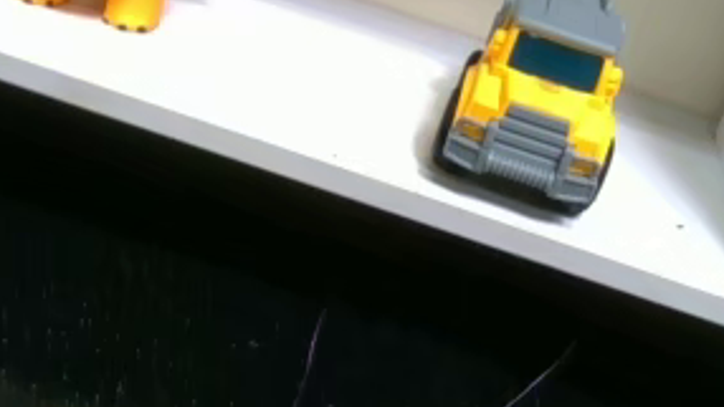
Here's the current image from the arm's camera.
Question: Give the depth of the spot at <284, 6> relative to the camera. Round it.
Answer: I'd estimate 44 cm.

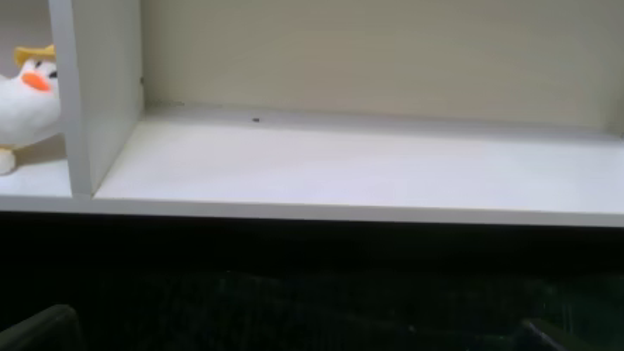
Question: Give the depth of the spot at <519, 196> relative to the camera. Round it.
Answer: I'd estimate 36 cm.

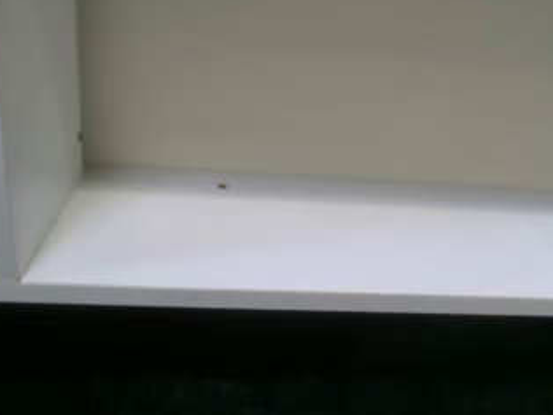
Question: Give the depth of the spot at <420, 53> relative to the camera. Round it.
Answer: I'd estimate 47 cm.

